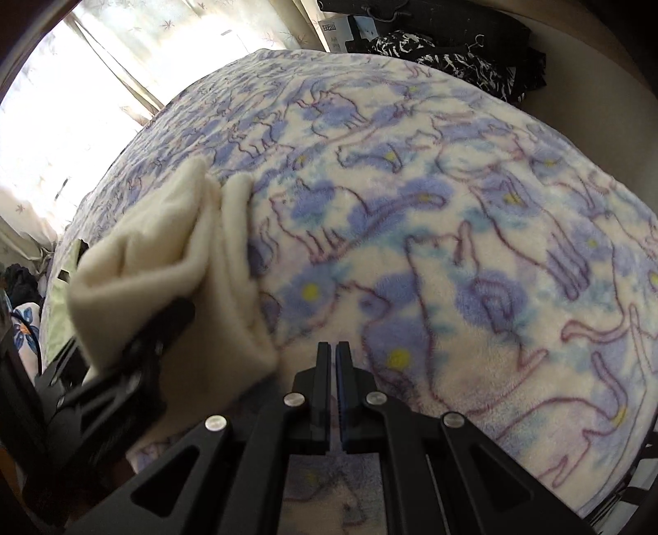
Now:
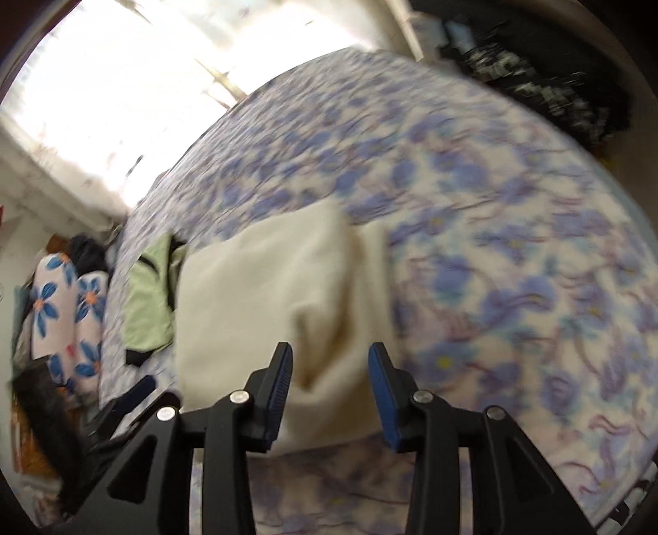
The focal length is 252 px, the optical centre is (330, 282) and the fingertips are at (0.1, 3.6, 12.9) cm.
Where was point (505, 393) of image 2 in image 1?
[407, 314]
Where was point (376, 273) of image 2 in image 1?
[230, 213]
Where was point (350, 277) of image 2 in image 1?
[195, 215]
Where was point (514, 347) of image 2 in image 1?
[401, 253]
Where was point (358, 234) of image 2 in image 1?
[223, 189]
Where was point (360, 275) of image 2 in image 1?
[208, 214]
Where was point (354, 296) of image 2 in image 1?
[194, 230]
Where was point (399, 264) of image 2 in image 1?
[261, 205]
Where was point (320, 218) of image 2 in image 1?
[181, 173]
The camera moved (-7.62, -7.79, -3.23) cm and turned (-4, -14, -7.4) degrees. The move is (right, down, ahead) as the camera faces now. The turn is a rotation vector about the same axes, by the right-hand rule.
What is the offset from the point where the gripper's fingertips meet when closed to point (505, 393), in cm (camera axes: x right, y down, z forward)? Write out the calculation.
Match in image 1: (407, 314)
Lens distortion: too large to triangulate
Depth ≈ 16.2 cm
Right of the camera ≈ 15.1 cm
Down from the camera ≈ 9.5 cm
From the fingertips = (right, down, depth) − fingertips = (15.1, 9.5, 16.2) − (0.1, 3.6, 12.9) = (15.0, 5.9, 3.3) cm
Is that point where the fingertips would close? no
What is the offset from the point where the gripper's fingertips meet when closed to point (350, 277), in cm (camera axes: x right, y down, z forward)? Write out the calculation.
Match in image 1: (195, 215)
Lens distortion: too large to triangulate
Depth ≈ 24.5 cm
Right of the camera = (x − centre x) × depth ÷ focal length = (350 − 330) × 24.5 ÷ 252 = 1.9 cm
Down from the camera = (y − centre y) × depth ÷ focal length = (277 − 282) × 24.5 ÷ 252 = -0.5 cm
From the fingertips = (right, down, depth) − fingertips = (1.9, -0.5, 24.5) − (0.1, 3.6, 12.9) = (1.8, -4.1, 11.6) cm
Is that point where the fingertips would close? no
